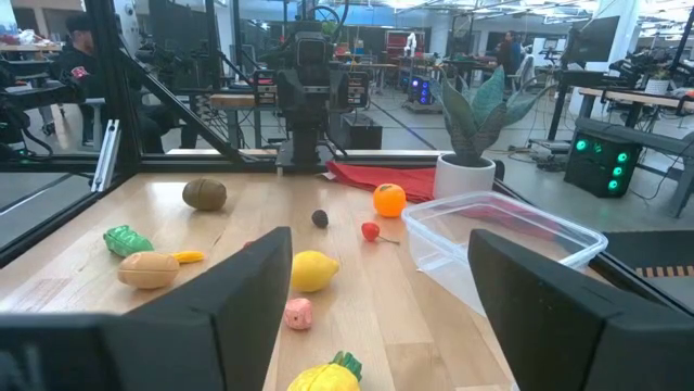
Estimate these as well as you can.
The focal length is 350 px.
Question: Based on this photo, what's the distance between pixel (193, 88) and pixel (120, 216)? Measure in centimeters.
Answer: 176.3 centimeters

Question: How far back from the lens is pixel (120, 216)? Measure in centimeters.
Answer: 53.7 centimeters

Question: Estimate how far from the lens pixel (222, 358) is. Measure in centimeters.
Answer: 6.3 centimeters

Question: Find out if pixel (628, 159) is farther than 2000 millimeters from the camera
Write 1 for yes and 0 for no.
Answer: 1

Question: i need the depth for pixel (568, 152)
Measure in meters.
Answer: 3.467 meters

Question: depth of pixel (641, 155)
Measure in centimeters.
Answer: 298.0 centimeters

